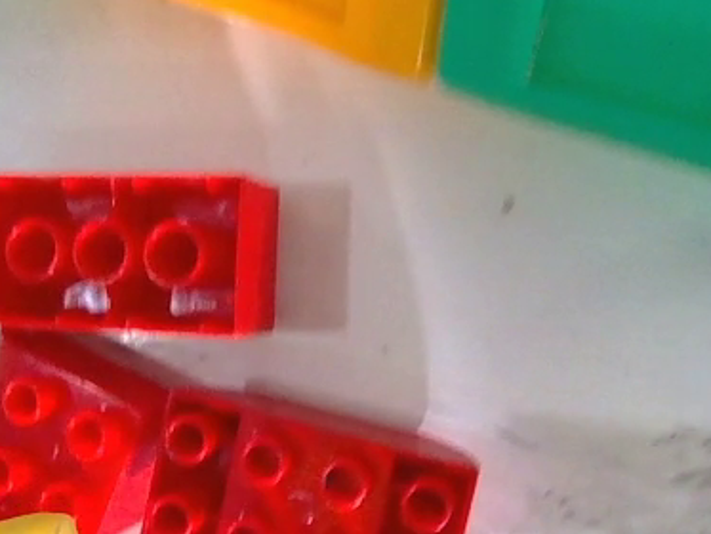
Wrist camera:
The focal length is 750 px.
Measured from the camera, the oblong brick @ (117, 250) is 156 millimeters away.
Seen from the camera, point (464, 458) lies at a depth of 142 millimeters.
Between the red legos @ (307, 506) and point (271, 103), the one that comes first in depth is the red legos @ (307, 506).
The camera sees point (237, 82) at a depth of 171 millimeters.
